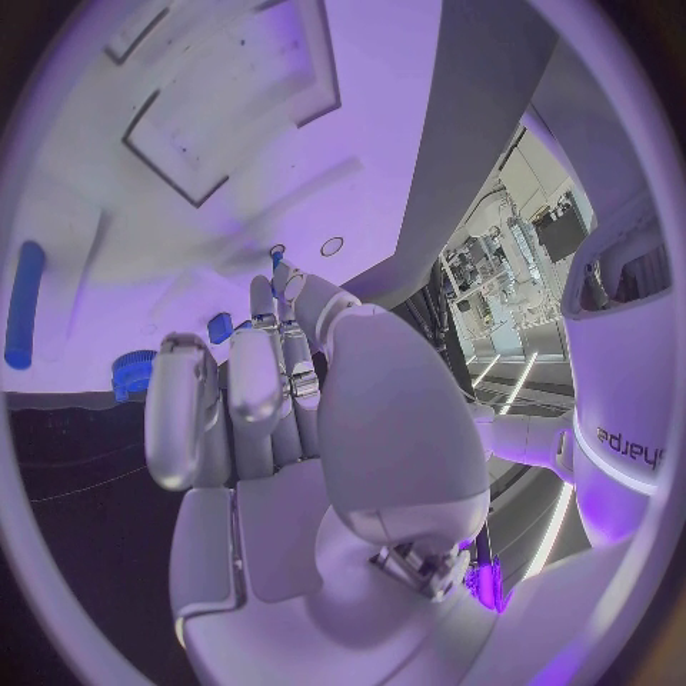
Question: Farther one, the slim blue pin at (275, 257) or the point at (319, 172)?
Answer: the slim blue pin at (275, 257)

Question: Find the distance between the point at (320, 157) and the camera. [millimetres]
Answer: approximately 86 millimetres

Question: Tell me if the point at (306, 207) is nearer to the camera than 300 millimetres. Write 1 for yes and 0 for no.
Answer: 1

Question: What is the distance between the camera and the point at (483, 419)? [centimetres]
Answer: approximately 36.5 centimetres

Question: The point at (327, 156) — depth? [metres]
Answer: approximately 0.087 metres

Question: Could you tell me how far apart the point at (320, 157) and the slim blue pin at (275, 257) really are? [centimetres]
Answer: approximately 6.4 centimetres

